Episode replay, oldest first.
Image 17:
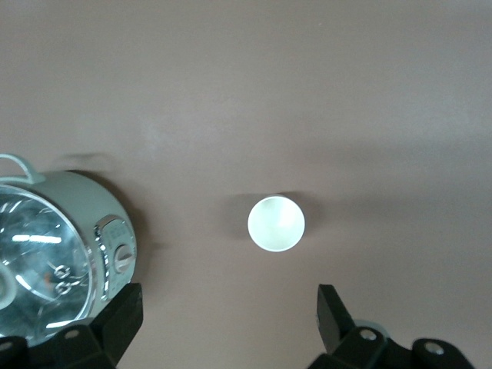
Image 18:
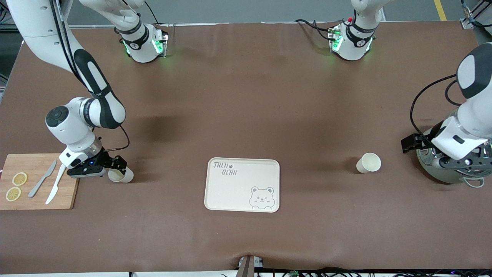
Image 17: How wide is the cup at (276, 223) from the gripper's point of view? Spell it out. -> eight centimetres
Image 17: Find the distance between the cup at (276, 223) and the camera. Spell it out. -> forty-two centimetres
